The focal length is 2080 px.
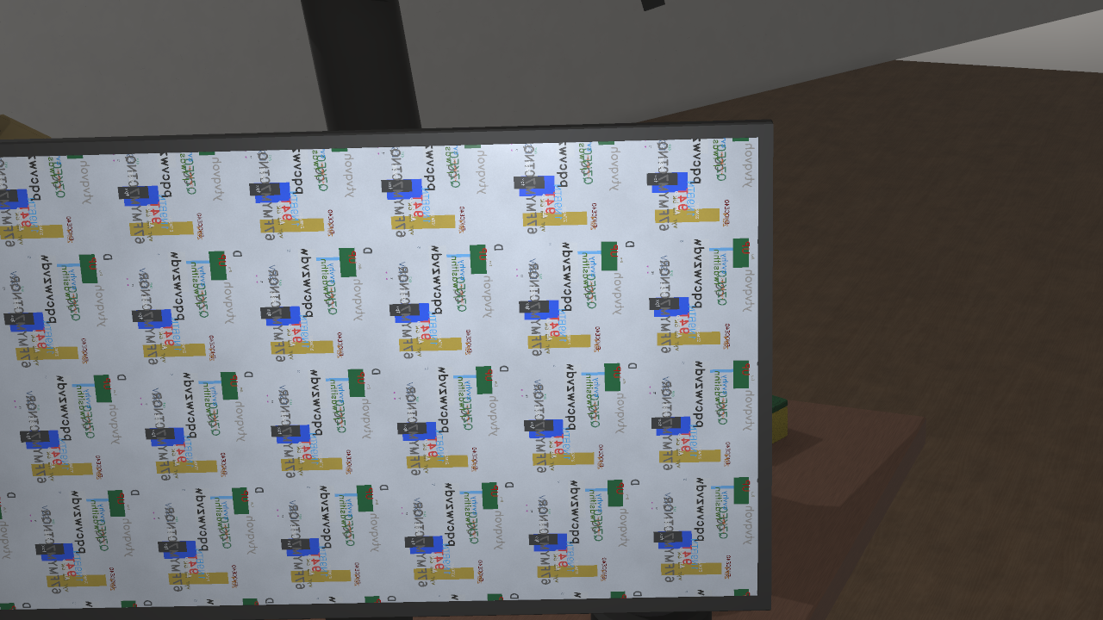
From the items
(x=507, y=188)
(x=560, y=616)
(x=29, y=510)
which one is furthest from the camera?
(x=560, y=616)

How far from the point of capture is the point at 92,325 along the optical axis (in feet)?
4.25

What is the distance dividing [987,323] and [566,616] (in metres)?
2.74

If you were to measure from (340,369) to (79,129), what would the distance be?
3.59 meters

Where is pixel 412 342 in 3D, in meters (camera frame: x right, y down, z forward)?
(-0.087, 0.020, 1.295)

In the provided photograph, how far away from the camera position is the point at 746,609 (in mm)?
1357

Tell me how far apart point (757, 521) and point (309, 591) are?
0.968 feet

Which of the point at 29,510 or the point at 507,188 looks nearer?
the point at 507,188

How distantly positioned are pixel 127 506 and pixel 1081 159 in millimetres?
4282

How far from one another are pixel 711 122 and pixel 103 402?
1.381ft

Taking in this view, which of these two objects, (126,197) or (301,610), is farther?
(301,610)

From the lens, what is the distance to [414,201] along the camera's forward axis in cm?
126.3

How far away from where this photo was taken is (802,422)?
6.516 ft

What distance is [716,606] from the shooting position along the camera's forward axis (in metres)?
1.36

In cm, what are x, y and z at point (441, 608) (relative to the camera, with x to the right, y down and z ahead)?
(-7.2, 19.5, 136.2)

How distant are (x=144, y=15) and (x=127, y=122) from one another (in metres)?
0.25

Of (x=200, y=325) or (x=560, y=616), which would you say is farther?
(x=560, y=616)

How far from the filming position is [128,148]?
1.25 metres

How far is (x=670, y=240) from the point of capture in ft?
4.16

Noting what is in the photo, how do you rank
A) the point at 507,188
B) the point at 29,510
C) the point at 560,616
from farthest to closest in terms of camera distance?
the point at 560,616, the point at 29,510, the point at 507,188

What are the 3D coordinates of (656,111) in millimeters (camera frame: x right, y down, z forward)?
(290, -551, 5772)

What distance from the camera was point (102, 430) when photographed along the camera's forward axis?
132.2cm

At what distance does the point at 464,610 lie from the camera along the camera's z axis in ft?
4.47
